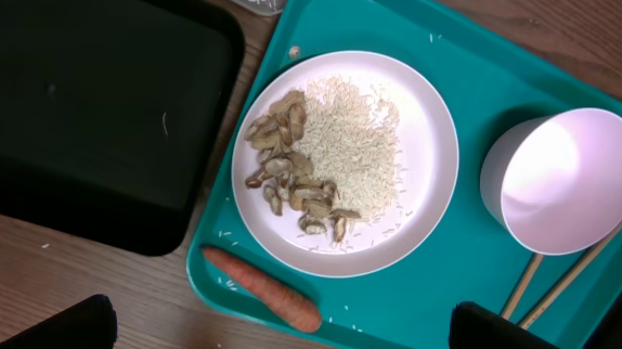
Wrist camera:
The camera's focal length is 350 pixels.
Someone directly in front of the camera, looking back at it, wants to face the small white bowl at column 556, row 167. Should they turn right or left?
left

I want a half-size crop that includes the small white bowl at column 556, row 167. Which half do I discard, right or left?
left

